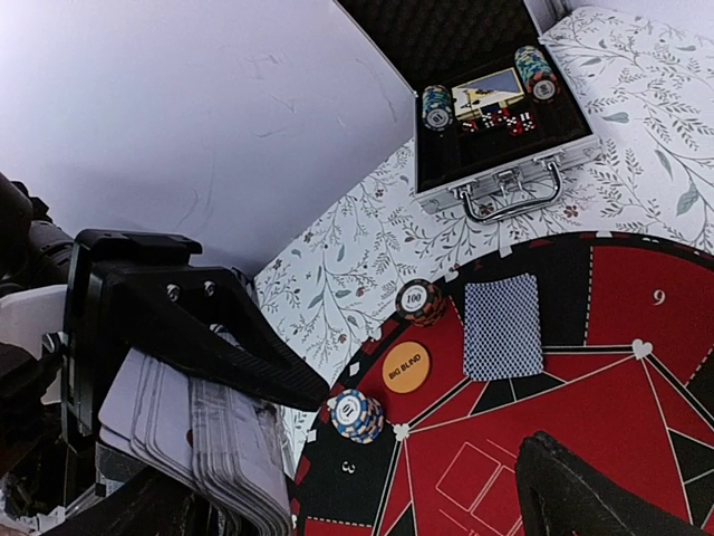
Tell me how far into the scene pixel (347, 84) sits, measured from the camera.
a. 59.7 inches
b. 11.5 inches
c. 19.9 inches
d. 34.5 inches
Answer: c
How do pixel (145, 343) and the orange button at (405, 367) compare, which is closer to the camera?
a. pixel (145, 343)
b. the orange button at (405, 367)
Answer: a
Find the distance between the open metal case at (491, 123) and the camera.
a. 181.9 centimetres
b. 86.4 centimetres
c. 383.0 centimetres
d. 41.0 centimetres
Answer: d
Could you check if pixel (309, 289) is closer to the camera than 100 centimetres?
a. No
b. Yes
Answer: b
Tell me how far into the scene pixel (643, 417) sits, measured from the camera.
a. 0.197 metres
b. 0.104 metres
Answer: a
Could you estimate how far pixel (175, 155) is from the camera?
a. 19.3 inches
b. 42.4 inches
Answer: a
